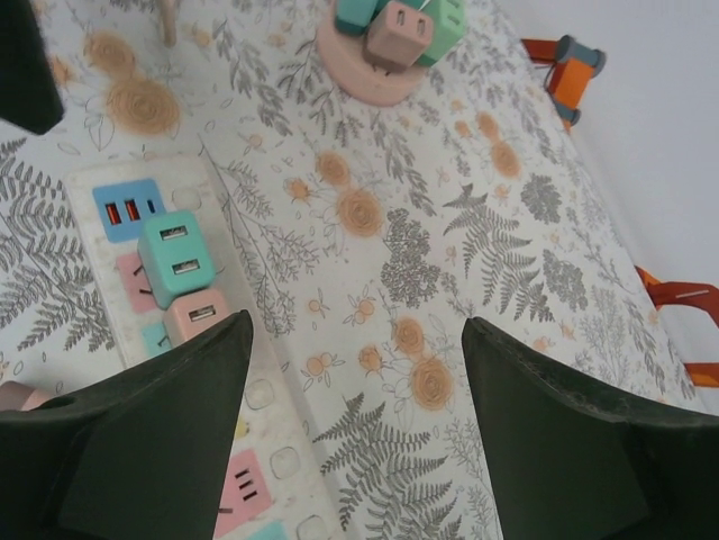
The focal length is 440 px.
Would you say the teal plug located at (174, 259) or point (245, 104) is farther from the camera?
Point (245, 104) is further.
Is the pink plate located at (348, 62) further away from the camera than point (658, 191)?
No.
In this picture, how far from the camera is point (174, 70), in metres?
Maybe 0.320 metres.
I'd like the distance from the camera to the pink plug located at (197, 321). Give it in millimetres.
210 millimetres from the camera.
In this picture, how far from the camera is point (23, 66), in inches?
The depth is 4.8 inches.
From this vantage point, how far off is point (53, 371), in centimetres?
It's roughly 24.1 centimetres from the lens.
